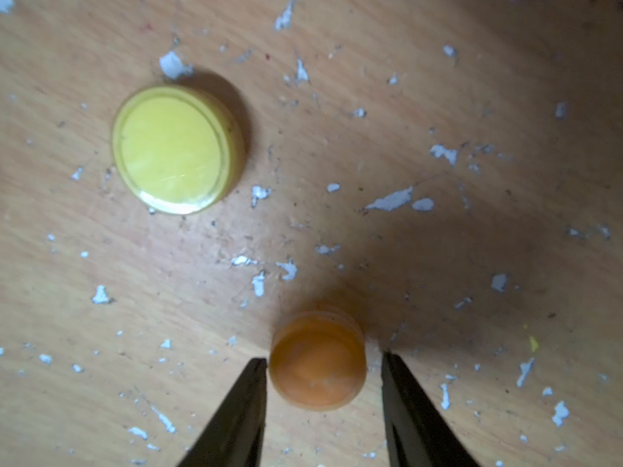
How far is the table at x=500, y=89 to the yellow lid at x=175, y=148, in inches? 3.6 inches
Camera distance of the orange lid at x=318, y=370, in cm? 8.8 centimetres
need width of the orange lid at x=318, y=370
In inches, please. 1.2 inches
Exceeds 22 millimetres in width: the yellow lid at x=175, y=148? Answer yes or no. Yes
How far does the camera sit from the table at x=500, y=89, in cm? 7.9 centimetres
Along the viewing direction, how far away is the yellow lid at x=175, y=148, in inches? 3.1 inches
